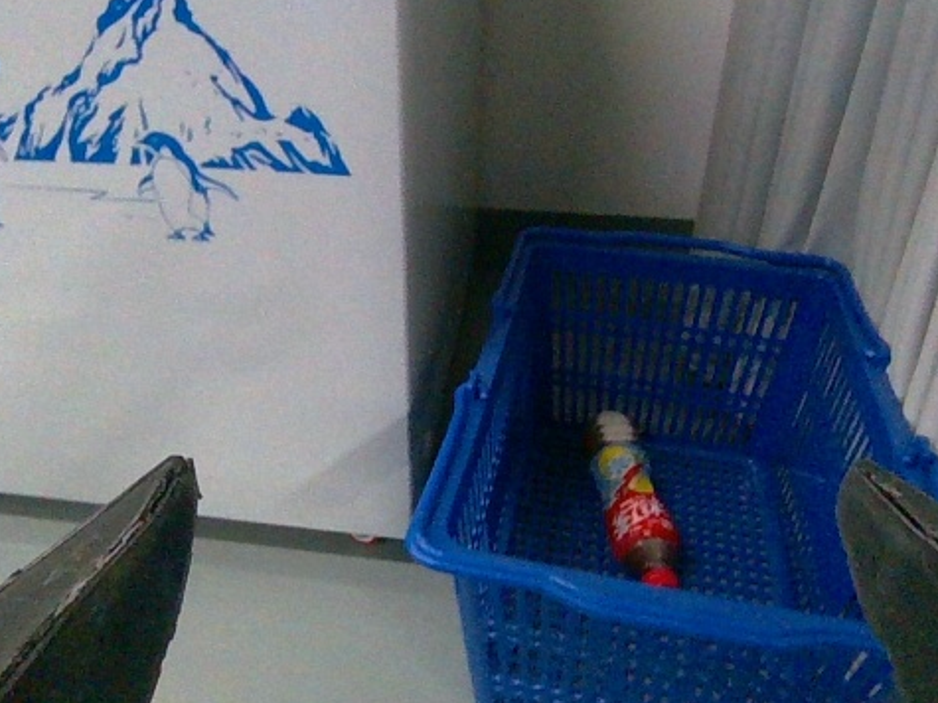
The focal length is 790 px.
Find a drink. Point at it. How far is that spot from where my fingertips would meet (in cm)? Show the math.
Where the fingertips would meet: at (508, 488), depth ≈ 10.0 cm
Drink: at (632, 500), depth ≈ 74.5 cm
Ahead = object depth − fingertip depth = 74.5 − 10.0 = 64.5 cm
Right of the fingertips ≈ 16.8 cm
Down from the fingertips ≈ 15.7 cm
Total distance = √(ahead² + right² + down²) = √(64.5² + 16.8² + 15.7²) = 68.5 cm
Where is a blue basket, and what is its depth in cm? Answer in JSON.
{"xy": [682, 660], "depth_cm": 51.2}
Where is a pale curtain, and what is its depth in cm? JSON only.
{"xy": [923, 127], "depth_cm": 51.5}
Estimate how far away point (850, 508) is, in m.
0.098
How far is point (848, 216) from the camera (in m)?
0.696
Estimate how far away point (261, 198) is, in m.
0.548
